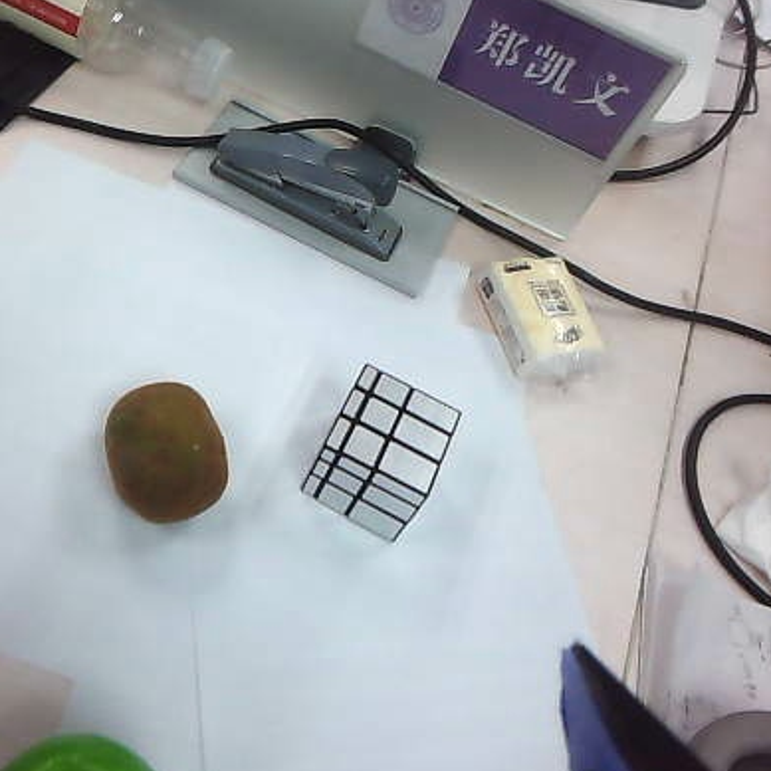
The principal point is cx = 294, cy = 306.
Estimate the offset from the camera to the stapler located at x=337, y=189 in centimeters, expressed along x right, y down, z forward.
(2.8, -7.5, 57.8)
